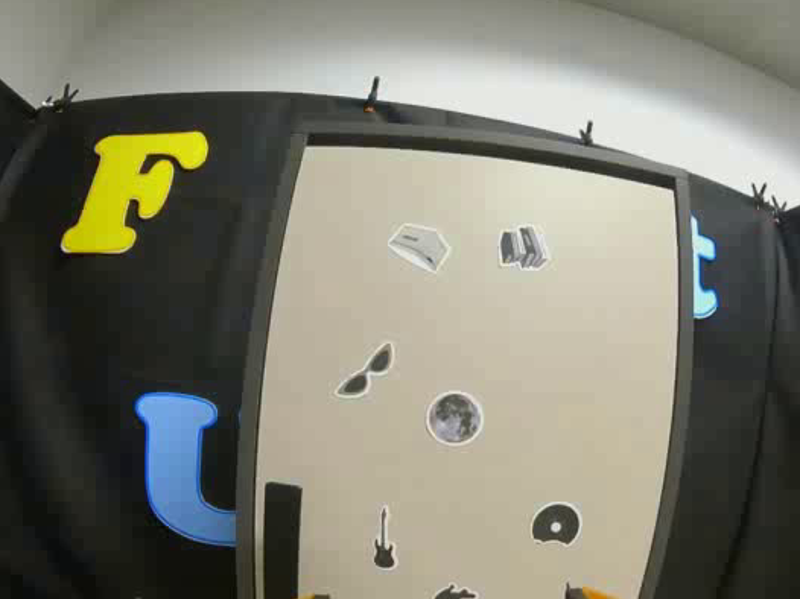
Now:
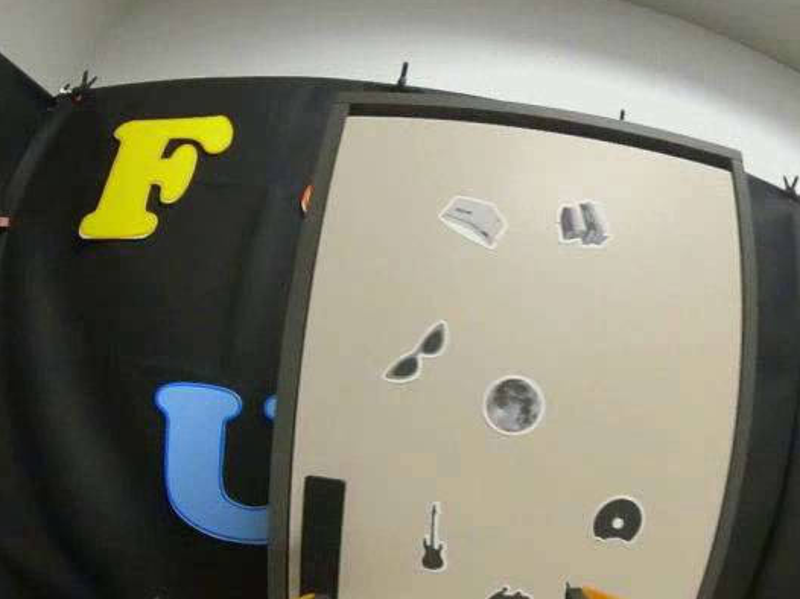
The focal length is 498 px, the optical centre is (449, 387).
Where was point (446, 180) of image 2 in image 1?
[394, 207]
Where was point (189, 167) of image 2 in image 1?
[166, 183]
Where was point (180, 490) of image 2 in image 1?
[159, 495]
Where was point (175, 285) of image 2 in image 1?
[153, 297]
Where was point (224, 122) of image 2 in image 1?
[200, 138]
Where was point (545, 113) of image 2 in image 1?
[491, 139]
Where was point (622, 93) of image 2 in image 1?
[596, 103]
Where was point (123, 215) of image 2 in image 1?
[103, 229]
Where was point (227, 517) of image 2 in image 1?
[204, 520]
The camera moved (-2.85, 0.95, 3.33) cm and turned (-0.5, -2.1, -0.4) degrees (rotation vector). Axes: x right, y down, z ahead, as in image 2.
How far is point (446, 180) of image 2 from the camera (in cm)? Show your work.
In image 1: (394, 207)
Lens distortion: too large to triangulate
Estimated depth ≈ 36.4 cm
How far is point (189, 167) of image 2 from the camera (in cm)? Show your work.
In image 1: (166, 183)
Lens distortion: too large to triangulate
Estimated depth ≈ 79.1 cm
